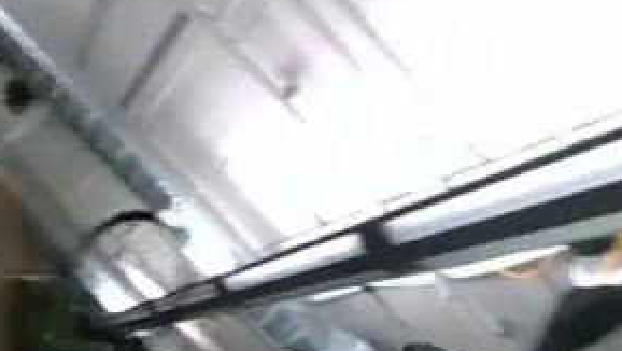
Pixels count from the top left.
how far the point at <394, 115> from the point at <265, 85>
Measure in cm. Answer: 63 centimetres
How far back from the lens is the point at <405, 205>? Measure in cm. Answer: 203 centimetres
Guess how far the point at <562, 74> is from the lens. Measure in cm. Answer: 232 centimetres
Please report the distance between the lens and the point at <375, 259>. Measure in cm. Answer: 216 centimetres
